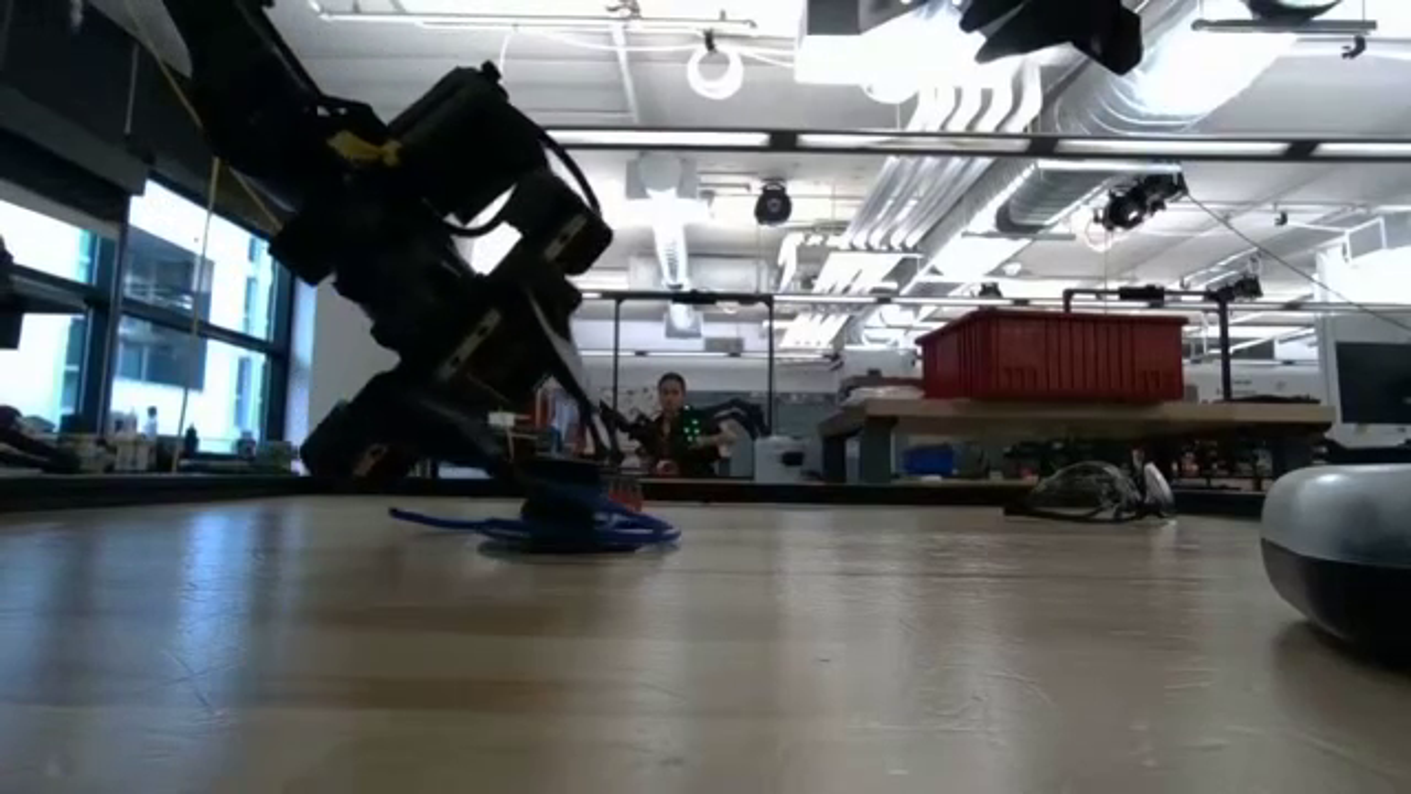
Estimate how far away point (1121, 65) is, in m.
0.478
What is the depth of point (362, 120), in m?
0.369
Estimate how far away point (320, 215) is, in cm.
37.8
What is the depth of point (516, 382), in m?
0.415
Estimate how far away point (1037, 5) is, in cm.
45.8
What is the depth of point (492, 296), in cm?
32.0
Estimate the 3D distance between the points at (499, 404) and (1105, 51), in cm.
47.1
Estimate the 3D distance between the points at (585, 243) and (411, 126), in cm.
12.5
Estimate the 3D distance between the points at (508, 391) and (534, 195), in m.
0.133
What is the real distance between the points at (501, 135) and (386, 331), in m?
0.128
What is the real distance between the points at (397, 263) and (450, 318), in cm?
3.8
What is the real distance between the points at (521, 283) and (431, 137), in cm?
12.4
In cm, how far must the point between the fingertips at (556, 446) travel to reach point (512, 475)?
2.3
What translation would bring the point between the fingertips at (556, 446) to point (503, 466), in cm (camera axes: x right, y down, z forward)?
-2.3, 0.9, -0.3
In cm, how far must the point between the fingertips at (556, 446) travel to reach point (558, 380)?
3.0
